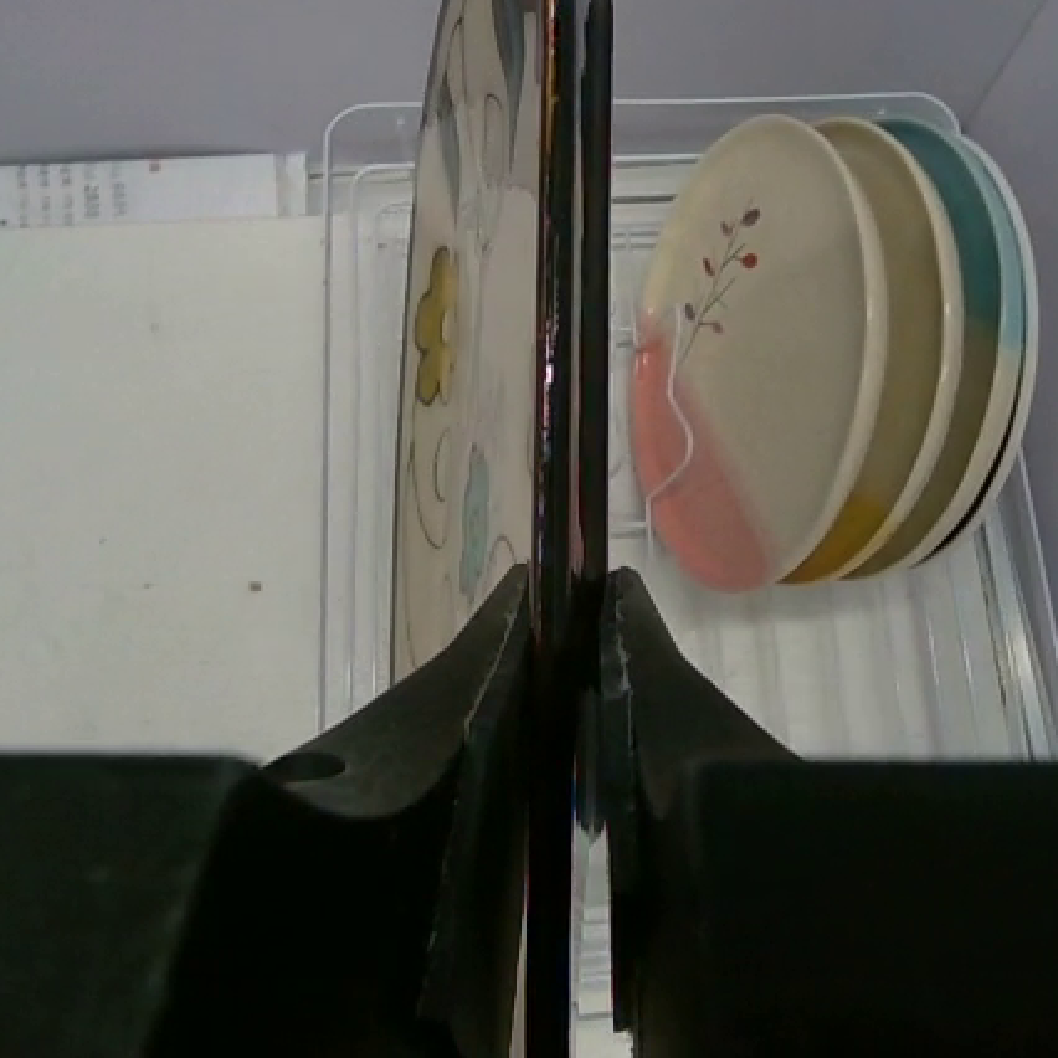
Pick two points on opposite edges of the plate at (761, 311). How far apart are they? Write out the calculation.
Physical span ≈ 20.1 cm
Edges: (736, 588), (785, 117)
Span in pixels = sqrt((785 - 736)^2 + (588 - 117)^2) = 474 px
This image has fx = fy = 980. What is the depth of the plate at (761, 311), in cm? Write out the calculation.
Depth = focal length * physical span / span in pixels = 980 * 20.1 / 474 = 41.6 cm
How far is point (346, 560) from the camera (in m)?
0.517
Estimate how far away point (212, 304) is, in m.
0.552
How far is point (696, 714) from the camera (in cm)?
8.8
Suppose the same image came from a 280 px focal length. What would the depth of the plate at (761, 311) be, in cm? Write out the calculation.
Depth = focal length * physical span / span in pixels = 280 * 20.1 / 474 = 11.9 cm
